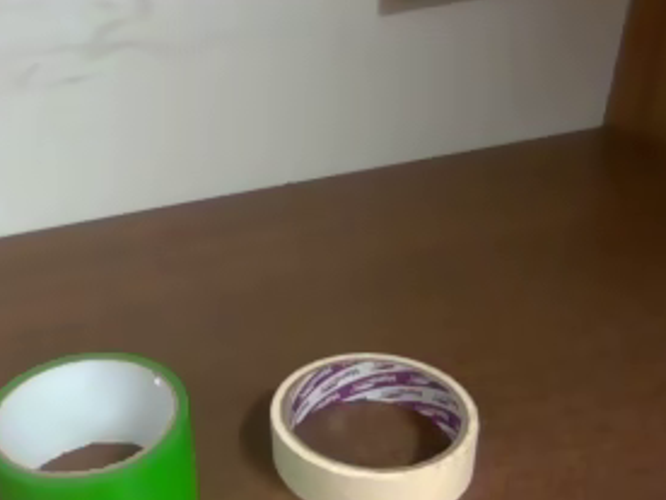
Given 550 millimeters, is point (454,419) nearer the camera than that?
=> Yes.
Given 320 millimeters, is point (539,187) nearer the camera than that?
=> No.
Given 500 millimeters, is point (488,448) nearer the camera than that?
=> Yes.
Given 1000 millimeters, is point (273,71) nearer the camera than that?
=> Yes.
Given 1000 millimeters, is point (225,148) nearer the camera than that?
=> Yes.
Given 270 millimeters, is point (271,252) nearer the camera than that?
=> No.
